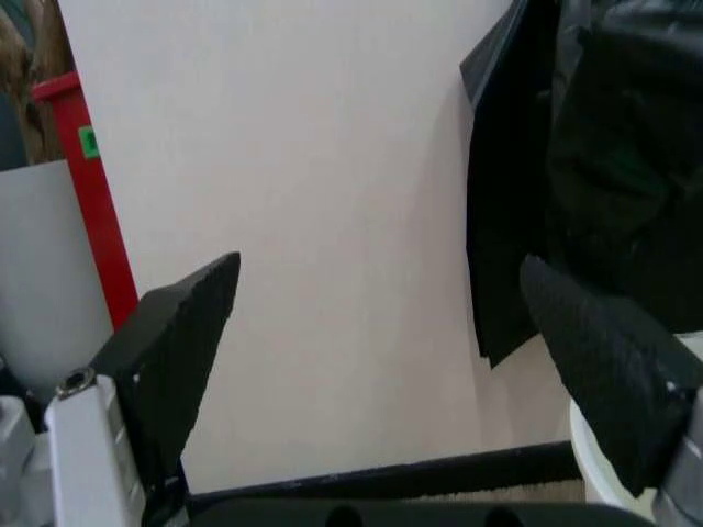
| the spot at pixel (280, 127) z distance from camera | 470 millimeters |
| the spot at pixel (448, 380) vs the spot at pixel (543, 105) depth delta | 139 millimeters |
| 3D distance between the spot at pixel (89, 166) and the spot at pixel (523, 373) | 776 millimeters |
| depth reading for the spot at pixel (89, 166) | 630 millimeters |
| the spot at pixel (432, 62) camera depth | 444 millimeters |
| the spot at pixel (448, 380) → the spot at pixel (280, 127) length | 369 millimeters |
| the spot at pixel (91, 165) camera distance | 627 millimeters |
